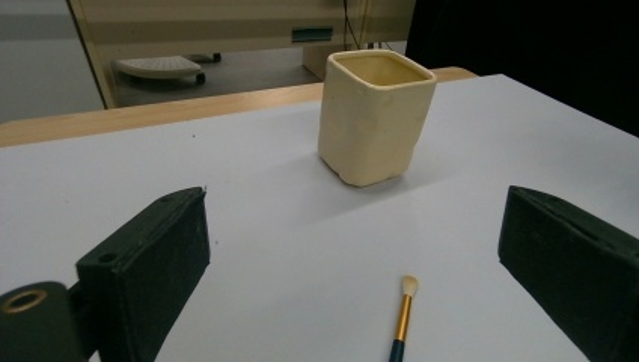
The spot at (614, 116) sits 83.0 cm from the camera.
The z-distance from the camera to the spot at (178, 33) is 125.2 cm.
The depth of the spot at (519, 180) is 37.1 cm.
